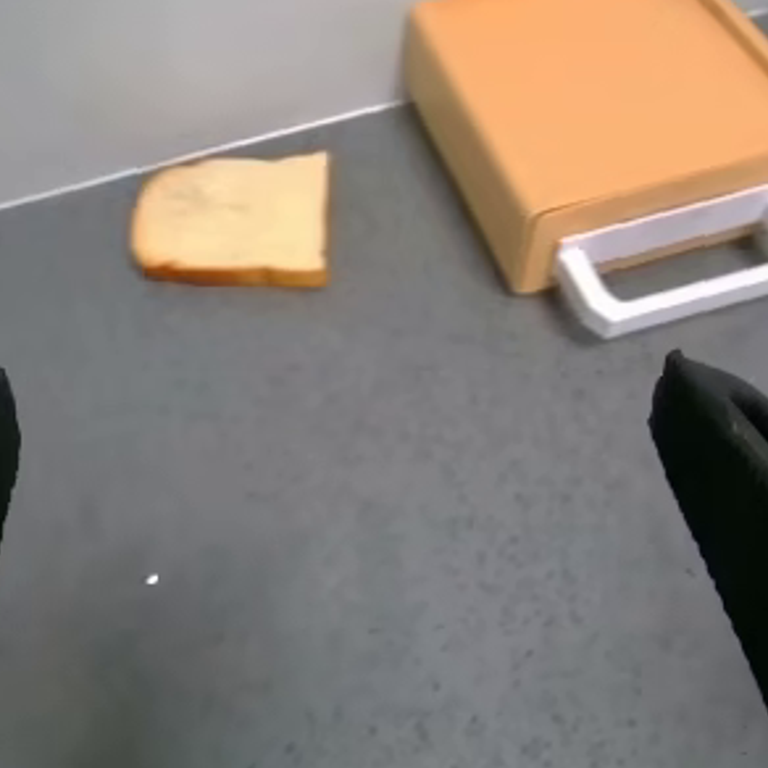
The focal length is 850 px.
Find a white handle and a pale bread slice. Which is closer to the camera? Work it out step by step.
White handle: at (766, 206), depth ≈ 50.5 cm
Pale bread slice: at (227, 216), depth ≈ 57.5 cm
Depths: 50.5 < 57.5
Closer: white handle
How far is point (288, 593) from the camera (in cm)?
45.5
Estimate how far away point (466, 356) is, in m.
0.521
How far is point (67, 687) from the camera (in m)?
0.441
